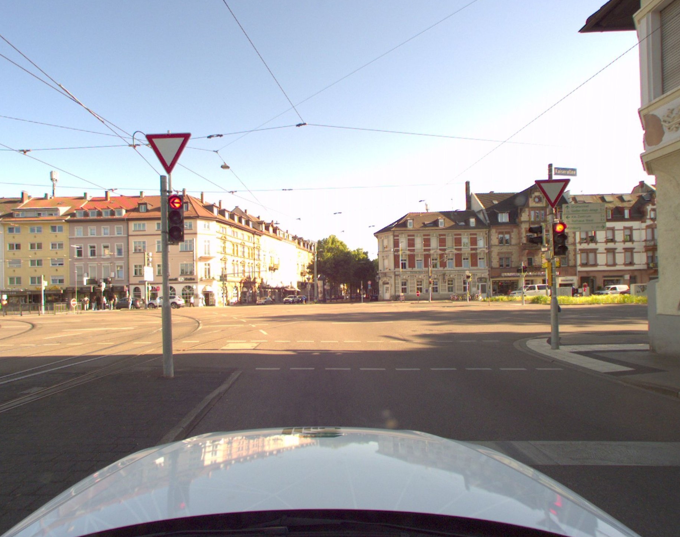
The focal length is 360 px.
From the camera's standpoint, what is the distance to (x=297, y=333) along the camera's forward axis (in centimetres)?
1238

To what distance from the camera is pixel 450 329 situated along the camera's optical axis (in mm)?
14127

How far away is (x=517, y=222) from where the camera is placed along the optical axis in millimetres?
60704

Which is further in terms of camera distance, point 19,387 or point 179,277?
point 179,277

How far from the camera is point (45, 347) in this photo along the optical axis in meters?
9.51

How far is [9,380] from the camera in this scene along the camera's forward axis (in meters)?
5.45

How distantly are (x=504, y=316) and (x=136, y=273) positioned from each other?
180 feet

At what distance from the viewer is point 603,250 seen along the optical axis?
6147cm

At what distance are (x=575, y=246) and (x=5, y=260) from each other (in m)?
91.7

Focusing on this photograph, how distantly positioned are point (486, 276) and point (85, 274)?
2539 inches

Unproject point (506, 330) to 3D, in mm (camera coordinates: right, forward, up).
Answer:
(5957, 13596, -2260)

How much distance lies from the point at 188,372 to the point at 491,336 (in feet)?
31.4

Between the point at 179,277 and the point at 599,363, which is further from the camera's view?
the point at 179,277

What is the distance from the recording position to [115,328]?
15018mm

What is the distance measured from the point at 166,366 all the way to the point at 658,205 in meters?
10.7

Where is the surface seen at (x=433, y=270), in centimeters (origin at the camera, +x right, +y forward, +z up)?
(1457, 5898, -48)

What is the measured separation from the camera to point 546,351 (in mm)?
9155

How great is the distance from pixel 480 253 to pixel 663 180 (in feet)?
177

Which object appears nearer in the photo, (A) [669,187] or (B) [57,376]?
(B) [57,376]

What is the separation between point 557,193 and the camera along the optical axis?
9.68 metres

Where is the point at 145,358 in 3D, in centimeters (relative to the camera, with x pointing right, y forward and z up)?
(-445, 770, -202)

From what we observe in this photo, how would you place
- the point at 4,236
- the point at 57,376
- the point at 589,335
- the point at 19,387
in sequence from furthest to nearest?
1. the point at 4,236
2. the point at 589,335
3. the point at 57,376
4. the point at 19,387

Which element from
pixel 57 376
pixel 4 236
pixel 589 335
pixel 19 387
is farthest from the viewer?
pixel 4 236
